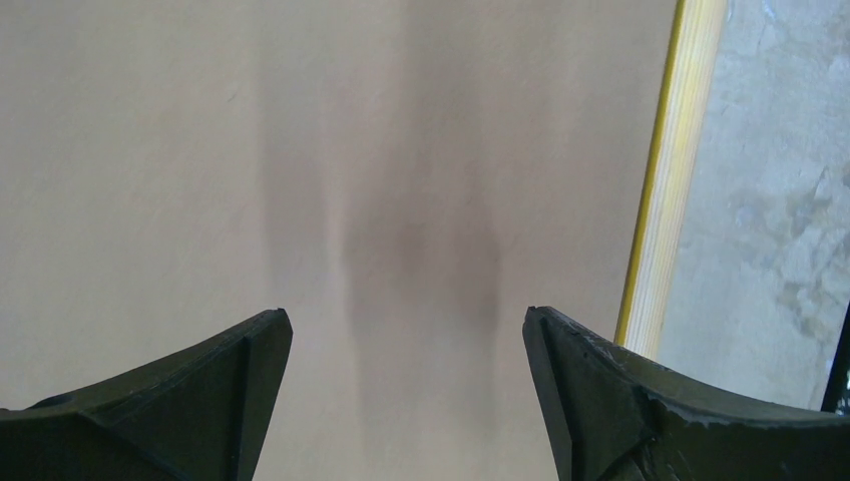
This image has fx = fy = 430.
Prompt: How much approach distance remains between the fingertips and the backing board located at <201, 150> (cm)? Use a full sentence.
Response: Depth-wise, along the approach, the backing board located at <201, 150> lies in front of the fingers by 7.2 centimeters.

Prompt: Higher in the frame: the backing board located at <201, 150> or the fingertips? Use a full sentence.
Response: In the frame, the backing board located at <201, 150> appears higher than the fingertips.

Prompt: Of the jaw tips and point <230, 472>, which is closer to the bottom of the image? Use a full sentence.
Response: Point <230, 472> is closer to the bottom edge than the jaw tips.

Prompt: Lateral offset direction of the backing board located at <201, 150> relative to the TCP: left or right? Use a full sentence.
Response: Aligning the TCP with the backing board located at <201, 150> requires a shift to the left.

